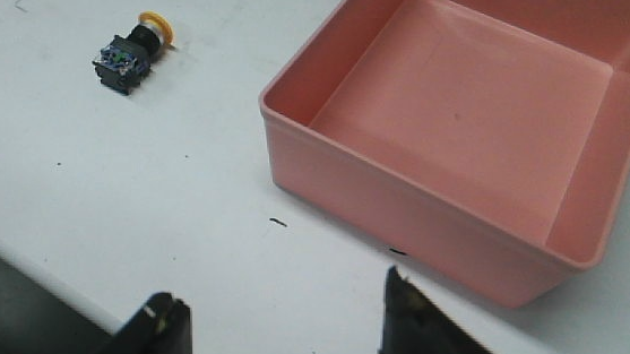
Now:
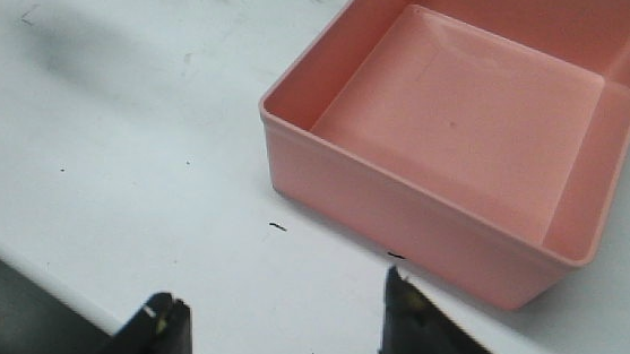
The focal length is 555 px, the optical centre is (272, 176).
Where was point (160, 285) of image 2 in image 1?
[159, 284]
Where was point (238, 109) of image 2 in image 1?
[237, 99]
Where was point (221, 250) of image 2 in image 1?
[220, 246]
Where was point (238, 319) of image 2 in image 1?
[237, 317]
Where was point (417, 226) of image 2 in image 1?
[421, 225]
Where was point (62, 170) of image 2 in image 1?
[59, 163]
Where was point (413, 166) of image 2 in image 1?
[416, 160]
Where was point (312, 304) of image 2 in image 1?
[313, 302]
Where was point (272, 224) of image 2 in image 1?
[272, 219]
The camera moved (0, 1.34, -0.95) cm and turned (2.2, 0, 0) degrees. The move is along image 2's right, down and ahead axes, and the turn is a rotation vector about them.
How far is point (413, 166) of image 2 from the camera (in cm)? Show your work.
In image 1: (416, 160)
Lens distortion: small
With the camera's turn undone = (416, 160) rotated by (-2.2, 0, 0) degrees = (416, 181)
Disparity in y = 181 − 166 = 15 px
Pixels from centre = 181 − 176 = 5 px
Depth = (focal length × move down − pixels from centre × move ahead) / disparity = (555 × 1.34 − 5 × (-0.95)) / 15 = (743.7 − (-4.75)) / 15 = 748.45 / 15 = 49.9 cm
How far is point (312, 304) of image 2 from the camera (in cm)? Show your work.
In image 1: (313, 302)
Lens distortion: small
With the camera's turn undone = (313, 302) rotated by (-2.2, 0, 0) degrees = (313, 325)
Disparity in y = 325 − 304 = 21 px
Pixels from centre = 325 − 176 = 149 px
Depth = (focal length × move down − pixels from centre × move ahead) / disparity = (555 × 1.34 − 149 × (-0.95)) / 21 = (743.7 − (-141.55)) / 21 = 885.25 / 21 = 42.2 cm
